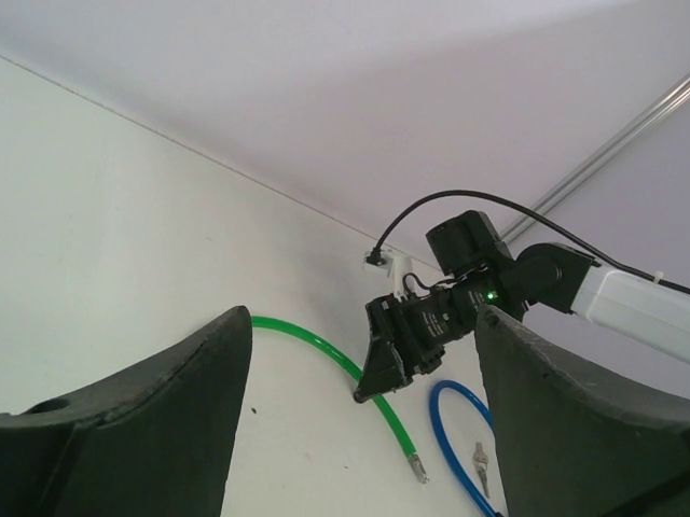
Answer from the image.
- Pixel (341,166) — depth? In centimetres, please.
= 80
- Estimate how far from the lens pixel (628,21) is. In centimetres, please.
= 74
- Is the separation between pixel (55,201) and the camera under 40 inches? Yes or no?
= yes
